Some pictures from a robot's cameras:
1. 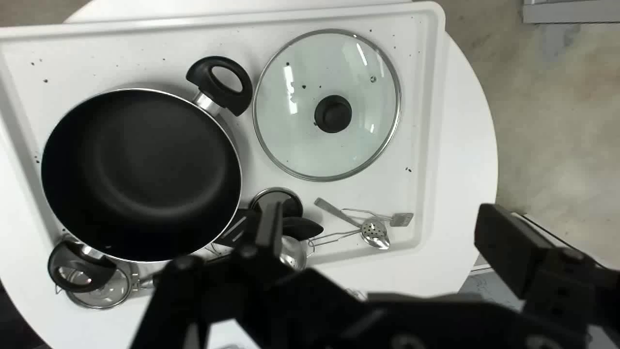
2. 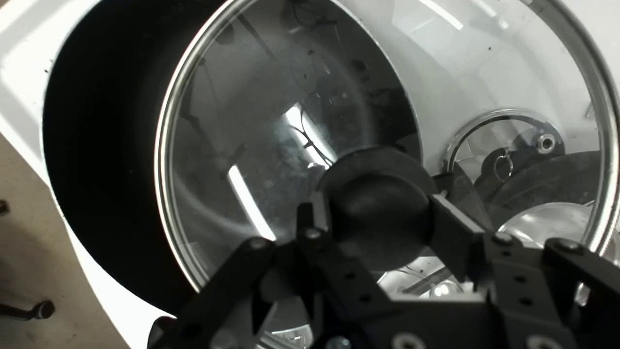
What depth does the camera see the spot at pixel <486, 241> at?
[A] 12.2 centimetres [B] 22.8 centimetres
[A]
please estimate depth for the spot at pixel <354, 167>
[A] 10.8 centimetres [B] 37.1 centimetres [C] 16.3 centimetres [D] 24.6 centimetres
[C]
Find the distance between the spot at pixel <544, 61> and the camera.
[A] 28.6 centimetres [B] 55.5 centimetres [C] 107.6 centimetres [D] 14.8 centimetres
[A]
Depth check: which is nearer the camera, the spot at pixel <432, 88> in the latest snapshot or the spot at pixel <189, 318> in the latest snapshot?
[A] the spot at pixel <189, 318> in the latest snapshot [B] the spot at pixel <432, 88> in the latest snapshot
[A]
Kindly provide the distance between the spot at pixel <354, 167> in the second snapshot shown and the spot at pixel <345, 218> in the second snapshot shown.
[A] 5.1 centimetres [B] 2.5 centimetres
[B]
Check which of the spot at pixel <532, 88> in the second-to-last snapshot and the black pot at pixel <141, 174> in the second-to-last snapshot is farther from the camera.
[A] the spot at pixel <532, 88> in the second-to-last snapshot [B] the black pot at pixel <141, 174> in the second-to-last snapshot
[A]
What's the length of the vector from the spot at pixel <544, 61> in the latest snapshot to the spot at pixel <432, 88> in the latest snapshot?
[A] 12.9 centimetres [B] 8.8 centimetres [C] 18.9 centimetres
[B]
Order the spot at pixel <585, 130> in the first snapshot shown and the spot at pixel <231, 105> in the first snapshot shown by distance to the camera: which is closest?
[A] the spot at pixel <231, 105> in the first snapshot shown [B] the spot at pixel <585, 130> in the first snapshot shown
[A]
